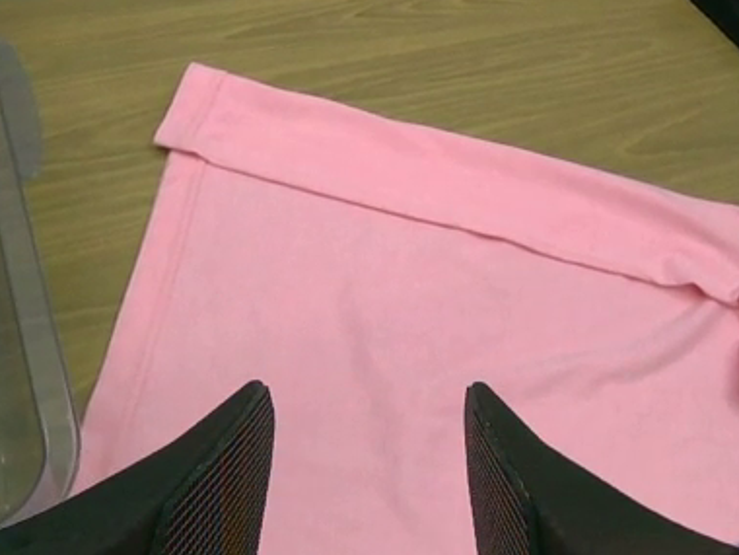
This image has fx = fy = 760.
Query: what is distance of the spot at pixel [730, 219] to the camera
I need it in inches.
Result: 20.7 in
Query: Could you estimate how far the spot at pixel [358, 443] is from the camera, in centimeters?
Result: 40.3 cm
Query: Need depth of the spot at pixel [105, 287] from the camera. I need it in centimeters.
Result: 42.9 cm
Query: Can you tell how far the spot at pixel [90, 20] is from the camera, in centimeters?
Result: 53.3 cm
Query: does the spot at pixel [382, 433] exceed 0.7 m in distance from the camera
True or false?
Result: false
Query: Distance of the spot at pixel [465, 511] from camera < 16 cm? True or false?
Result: false
